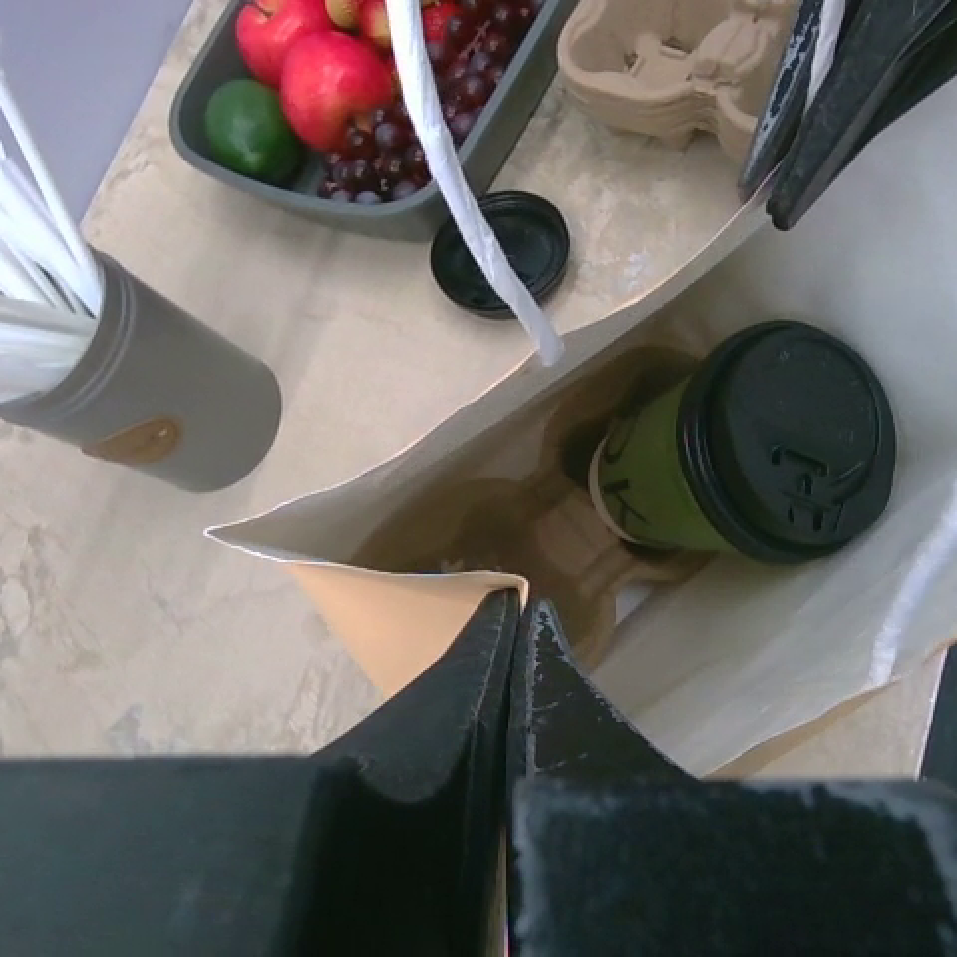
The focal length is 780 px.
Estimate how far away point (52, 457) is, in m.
0.577
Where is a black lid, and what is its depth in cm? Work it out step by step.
Pixel: (786, 427)
Endpoints: (787, 323), (787, 561)
Size in the image = 561 - 323 = 238 px
Real size: about 8.3 cm
Depth = focal length * real size / size in the image = 780 * 8.3 / 238 = 27.2 cm
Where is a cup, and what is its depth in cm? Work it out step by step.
Pixel: (166, 399)
Endpoints: (111, 459), (200, 324)
Size in the image = sqrt((200 - 111)^2 + (459 - 324)^2) = 162 px
Real size: about 9.5 cm
Depth = focal length * real size / size in the image = 780 * 9.5 / 162 = 45.7 cm
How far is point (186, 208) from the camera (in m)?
0.616
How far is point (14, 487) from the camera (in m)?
0.578
